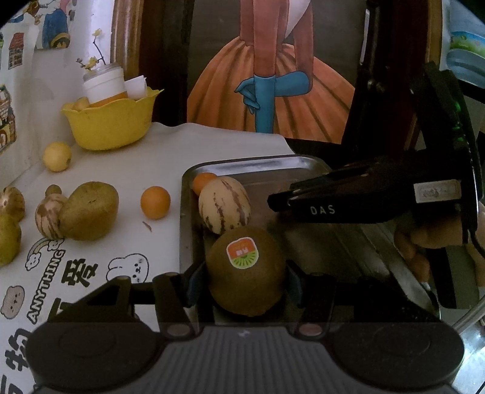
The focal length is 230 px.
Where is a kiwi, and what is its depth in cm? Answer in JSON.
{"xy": [246, 275], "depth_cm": 12.8}
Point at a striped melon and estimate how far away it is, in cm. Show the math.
Location: (224, 204)
Edges: (199, 213), (247, 195)
Size in the image = √((247 − 199)² + (213 − 195)²) = 51 px
True size ≈ 4.7 cm
Distance = focal length × true size ÷ size in the image = 230 × 4.7 ÷ 51 = 21.2 cm
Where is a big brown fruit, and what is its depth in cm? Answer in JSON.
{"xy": [89, 211], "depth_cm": 16.5}
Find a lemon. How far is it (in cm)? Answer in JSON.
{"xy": [56, 156], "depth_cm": 27.2}
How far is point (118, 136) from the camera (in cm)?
34.4
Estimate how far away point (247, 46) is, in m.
0.579
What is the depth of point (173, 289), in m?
0.091
